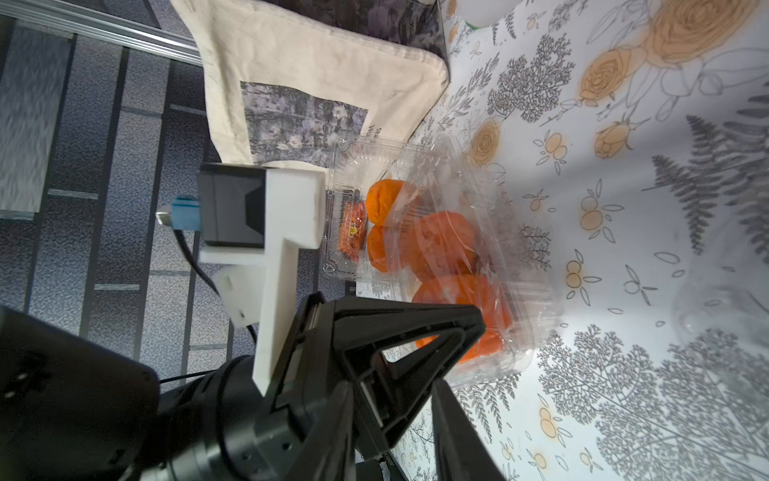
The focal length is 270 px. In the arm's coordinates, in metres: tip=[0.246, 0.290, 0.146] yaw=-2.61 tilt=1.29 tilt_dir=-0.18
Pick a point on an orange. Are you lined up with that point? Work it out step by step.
Orange: pixel (383, 193)
Going straight down, the gripper lands at: (633, 368)
Error right in the picture ≈ -0.196 m
Error up in the picture ≈ 0.156 m
Picture right, in the arm's axes = (cos(yaw), sin(yaw)) = (cos(-2.61), sin(-2.61)) = (-0.862, -0.507)
Picture up, in the arm's axes = (-sin(yaw), cos(yaw)) = (0.507, -0.862)
Move = error right × picture right + error up × picture up = -0.196 × (-0.862, -0.507) + 0.156 × (0.507, -0.862) = (0.248, -0.035) m
Goal = tip + move = (0.246, 0.290) + (0.248, -0.035) = (0.494, 0.255) m
Distance to move = √(0.248² + (-0.035)²) = 0.250 m
Lined up (within 0.02 m)? 0.250 ≥ 0.02, so no
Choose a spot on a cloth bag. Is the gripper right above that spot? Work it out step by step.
Cloth bag: pixel (302, 81)
Going straight down, the gripper lands at: (633, 368)
Error right in the picture ≈ -0.220 m
Error up in the picture ≈ 0.292 m
Picture right, in the arm's axes = (cos(yaw), sin(yaw)) = (cos(-2.61), sin(-2.61)) = (-0.862, -0.507)
Picture up, in the arm's axes = (-sin(yaw), cos(yaw)) = (0.507, -0.862)
Move = error right × picture right + error up × picture up = -0.220 × (-0.862, -0.507) + 0.292 × (0.507, -0.862) = (0.338, -0.140) m
Goal = tip + move = (0.246, 0.290) + (0.338, -0.140) = (0.584, 0.150) m
Distance to move = √(0.338² + (-0.140)²) = 0.366 m
Lined up (within 0.02 m)? 0.366 ≥ 0.02, so no
